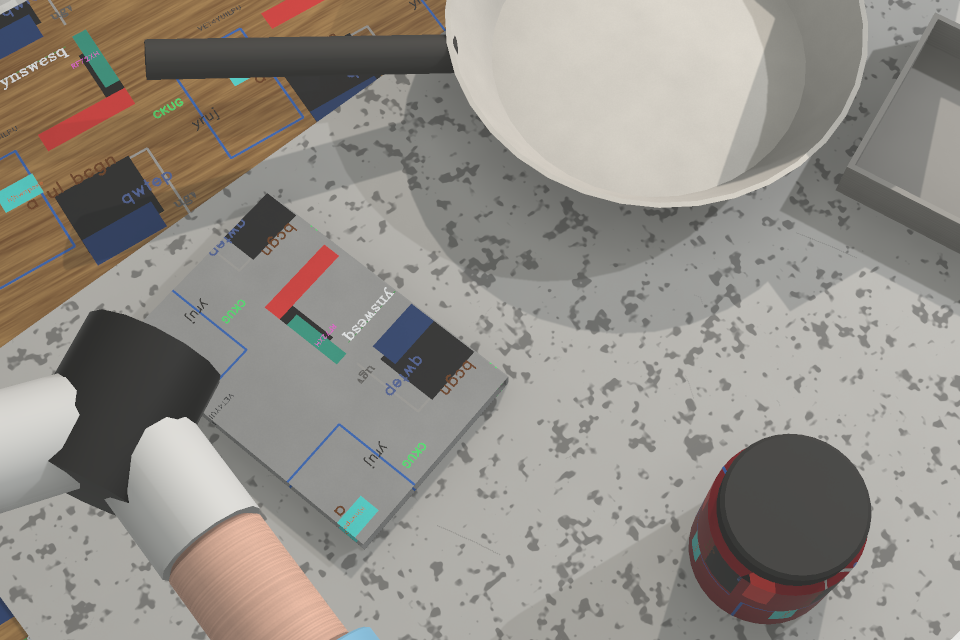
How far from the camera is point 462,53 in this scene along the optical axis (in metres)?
0.87

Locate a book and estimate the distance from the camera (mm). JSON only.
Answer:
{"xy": [325, 368], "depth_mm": 825}

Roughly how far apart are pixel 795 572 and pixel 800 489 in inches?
1.55

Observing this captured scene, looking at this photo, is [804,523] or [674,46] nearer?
[804,523]

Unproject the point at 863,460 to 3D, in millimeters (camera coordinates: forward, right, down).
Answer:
(820, 205, 75)

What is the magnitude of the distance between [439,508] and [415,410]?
5.3cm

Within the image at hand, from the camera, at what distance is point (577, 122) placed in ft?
2.92

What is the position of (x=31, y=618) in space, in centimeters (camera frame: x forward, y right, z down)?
(78.6, -22.9, 15.3)

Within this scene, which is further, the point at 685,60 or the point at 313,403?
the point at 685,60

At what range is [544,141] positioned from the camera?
0.89 metres

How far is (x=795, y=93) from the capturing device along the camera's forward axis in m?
0.90

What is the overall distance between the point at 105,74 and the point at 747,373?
1.354 ft

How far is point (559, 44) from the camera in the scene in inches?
35.88

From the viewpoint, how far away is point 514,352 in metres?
0.84

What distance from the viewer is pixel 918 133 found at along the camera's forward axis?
892 millimetres

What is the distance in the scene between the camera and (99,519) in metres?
0.81

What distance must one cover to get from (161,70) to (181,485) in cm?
29.3

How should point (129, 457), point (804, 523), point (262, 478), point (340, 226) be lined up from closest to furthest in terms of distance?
point (129, 457), point (804, 523), point (262, 478), point (340, 226)
